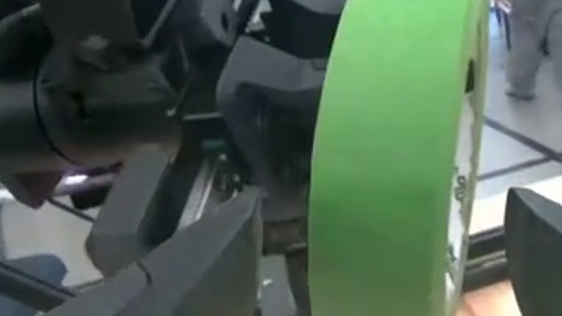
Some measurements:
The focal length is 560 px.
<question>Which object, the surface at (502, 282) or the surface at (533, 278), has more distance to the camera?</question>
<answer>surface at (502, 282)</answer>
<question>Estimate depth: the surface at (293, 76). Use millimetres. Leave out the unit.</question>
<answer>176</answer>
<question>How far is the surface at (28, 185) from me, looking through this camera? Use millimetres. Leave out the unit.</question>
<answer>234</answer>
